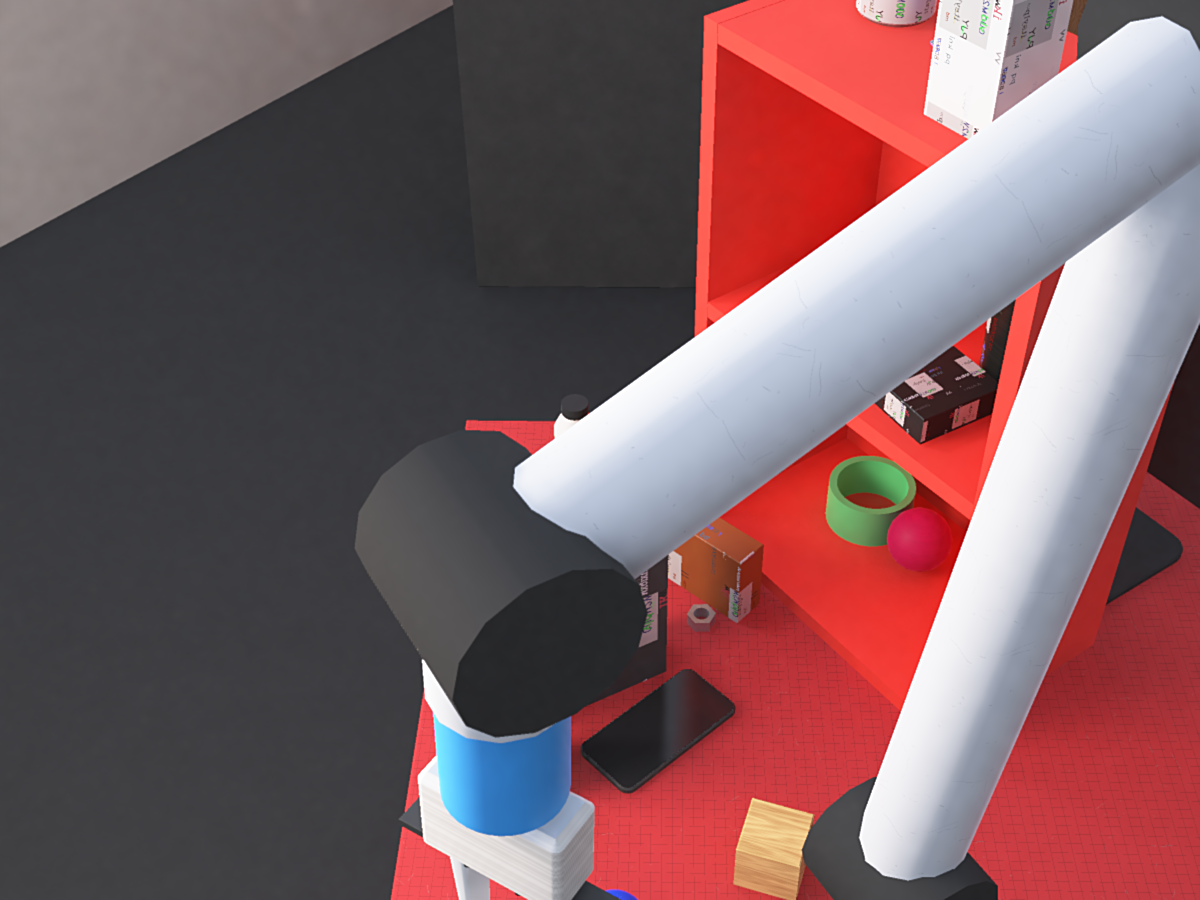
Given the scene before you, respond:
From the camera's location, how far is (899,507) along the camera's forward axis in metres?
1.574

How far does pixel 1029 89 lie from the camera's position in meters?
1.085

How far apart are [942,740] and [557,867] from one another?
0.320 m

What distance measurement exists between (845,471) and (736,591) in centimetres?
20.9

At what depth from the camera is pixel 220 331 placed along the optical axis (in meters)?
3.249

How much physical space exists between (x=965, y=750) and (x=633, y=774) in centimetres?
48.8

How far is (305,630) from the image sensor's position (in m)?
2.600

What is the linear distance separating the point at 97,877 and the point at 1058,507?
1.828 m

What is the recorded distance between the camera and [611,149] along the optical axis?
122.30 inches

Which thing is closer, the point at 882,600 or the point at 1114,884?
the point at 1114,884

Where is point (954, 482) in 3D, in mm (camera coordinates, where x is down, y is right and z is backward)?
(27, 297, -1251)

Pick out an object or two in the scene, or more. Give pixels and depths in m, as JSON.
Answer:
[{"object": "nut", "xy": [701, 612], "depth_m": 1.548}, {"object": "phone", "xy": [657, 730], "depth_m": 1.433}]

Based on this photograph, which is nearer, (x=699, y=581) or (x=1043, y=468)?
(x=1043, y=468)

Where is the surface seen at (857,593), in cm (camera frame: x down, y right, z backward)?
(14.9, 26.7, -154.8)

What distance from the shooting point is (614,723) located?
1.440 meters

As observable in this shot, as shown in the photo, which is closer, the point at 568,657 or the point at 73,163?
the point at 568,657

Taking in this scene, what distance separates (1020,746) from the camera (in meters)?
1.422

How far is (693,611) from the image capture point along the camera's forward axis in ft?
5.049
